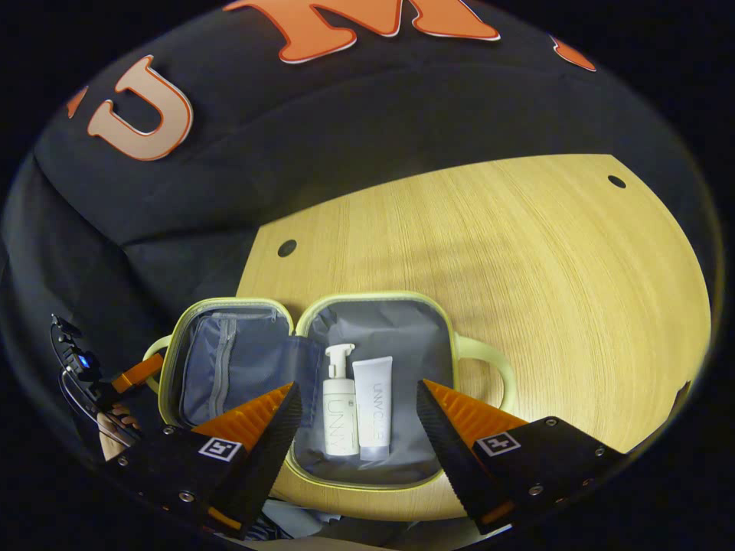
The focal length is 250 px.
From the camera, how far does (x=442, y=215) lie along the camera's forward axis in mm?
468

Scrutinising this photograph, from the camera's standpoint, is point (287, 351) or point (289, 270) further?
point (289, 270)

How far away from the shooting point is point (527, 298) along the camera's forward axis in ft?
1.075

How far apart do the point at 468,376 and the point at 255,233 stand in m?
0.658

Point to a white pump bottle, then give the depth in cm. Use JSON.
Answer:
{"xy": [340, 405], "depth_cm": 27.7}

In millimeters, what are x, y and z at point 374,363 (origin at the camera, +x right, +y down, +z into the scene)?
(12, 139, 326)

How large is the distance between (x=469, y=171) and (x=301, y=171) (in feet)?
1.271

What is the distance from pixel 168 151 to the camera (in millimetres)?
311

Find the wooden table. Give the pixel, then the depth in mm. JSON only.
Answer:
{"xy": [549, 268], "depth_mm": 336}

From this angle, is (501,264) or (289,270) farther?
(289,270)

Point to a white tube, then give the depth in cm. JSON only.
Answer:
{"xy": [374, 402], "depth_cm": 27.9}

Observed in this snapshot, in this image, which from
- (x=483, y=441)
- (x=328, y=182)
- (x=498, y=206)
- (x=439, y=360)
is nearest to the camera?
(x=483, y=441)

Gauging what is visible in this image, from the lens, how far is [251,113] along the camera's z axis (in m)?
0.297

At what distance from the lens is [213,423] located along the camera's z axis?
7.9cm

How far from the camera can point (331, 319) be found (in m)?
0.381

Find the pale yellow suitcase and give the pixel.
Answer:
(371,482)

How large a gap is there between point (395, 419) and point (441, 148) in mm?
552

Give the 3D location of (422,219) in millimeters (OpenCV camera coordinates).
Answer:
(112, -130, 481)

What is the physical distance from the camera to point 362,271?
46.2cm

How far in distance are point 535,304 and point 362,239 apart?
1.176 ft

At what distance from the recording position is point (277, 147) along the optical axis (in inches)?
15.21
